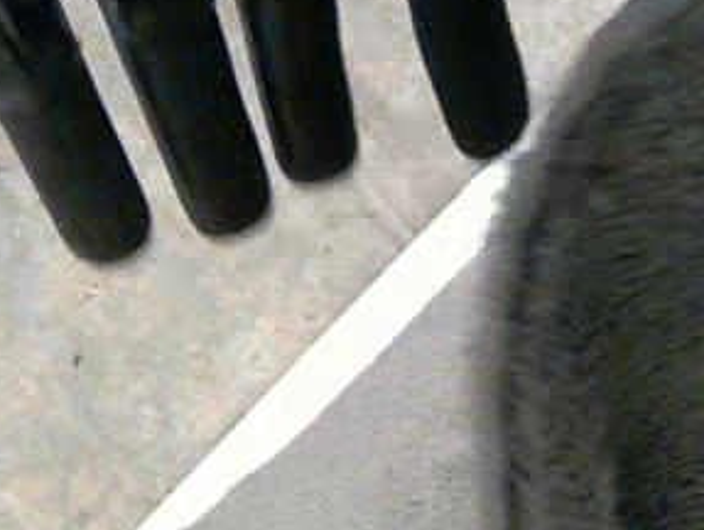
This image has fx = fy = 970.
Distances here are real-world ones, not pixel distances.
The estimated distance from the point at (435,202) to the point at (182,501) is 261 millimetres.
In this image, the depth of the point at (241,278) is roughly 630 millimetres.
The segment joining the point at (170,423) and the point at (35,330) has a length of 98 millimetres.
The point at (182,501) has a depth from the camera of 581 millimetres.
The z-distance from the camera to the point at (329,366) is 590 millimetres.
